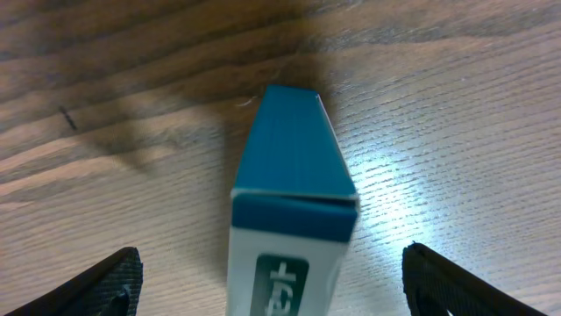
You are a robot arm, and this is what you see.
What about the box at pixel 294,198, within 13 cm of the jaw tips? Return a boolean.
true
